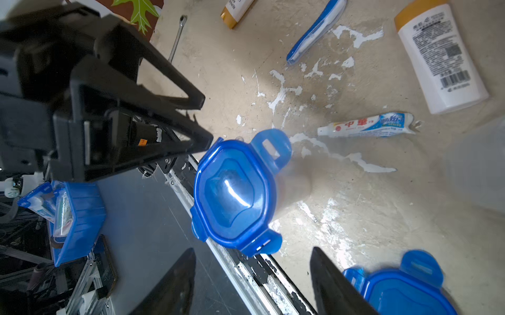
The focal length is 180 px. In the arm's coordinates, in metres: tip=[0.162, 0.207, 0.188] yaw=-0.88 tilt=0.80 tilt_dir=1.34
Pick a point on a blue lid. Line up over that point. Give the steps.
Blue lid: pixel (235, 192)
Where the gripper would land: (320, 213)
Offset right in the picture ≈ -0.037 m
Offset up in the picture ≈ 0.031 m
Picture right, in the arm's axes = (cos(yaw), sin(yaw)) = (cos(-0.88), sin(-0.88)) = (0.637, -0.771)
Picture up, in the arm's axes = (-sin(yaw), cos(yaw)) = (0.771, 0.637)
Move = offset right × picture right + offset up × picture up = -0.037 × (0.637, -0.771) + 0.031 × (0.771, 0.637) = (0.000, 0.048) m
Goal = tip + move = (0.162, 0.207) + (0.000, 0.048) = (0.162, 0.255) m
Distance to move = √(0.000² + 0.048²) = 0.048 m
Lined up to begin with (within 0.02 m)? 0.048 ≥ 0.02, so no
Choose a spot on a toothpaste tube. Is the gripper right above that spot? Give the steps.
Toothpaste tube: pixel (386, 125)
Where the gripper would land: (320, 213)
Offset right in the picture ≈ 0.081 m
Offset up in the picture ≈ 0.101 m
Picture right, in the arm's axes = (cos(yaw), sin(yaw)) = (cos(-0.88), sin(-0.88)) = (0.637, -0.771)
Picture up, in the arm's axes = (-sin(yaw), cos(yaw)) = (0.771, 0.637)
Move = offset right × picture right + offset up × picture up = 0.081 × (0.637, -0.771) + 0.101 × (0.771, 0.637) = (0.129, 0.002) m
Goal = tip + move = (0.162, 0.207) + (0.129, 0.002) = (0.291, 0.209) m
Distance to move = √(0.129² + 0.002²) = 0.129 m
Lined up (within 0.02 m)? 0.129 ≥ 0.02, so no
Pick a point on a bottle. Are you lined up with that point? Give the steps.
Bottle: pixel (453, 88)
Where the gripper would land: (320, 213)
Offset right in the picture ≈ 0.133 m
Offset up in the picture ≈ 0.123 m
Picture right, in the arm's axes = (cos(yaw), sin(yaw)) = (cos(-0.88), sin(-0.88)) = (0.637, -0.771)
Picture up, in the arm's axes = (-sin(yaw), cos(yaw)) = (0.771, 0.637)
Move = offset right × picture right + offset up × picture up = 0.133 × (0.637, -0.771) + 0.123 × (0.771, 0.637) = (0.180, -0.024) m
Goal = tip + move = (0.162, 0.207) + (0.180, -0.024) = (0.342, 0.183) m
Distance to move = √(0.180² + (-0.024)²) = 0.182 m
Lined up (within 0.02 m)? 0.182 ≥ 0.02, so no
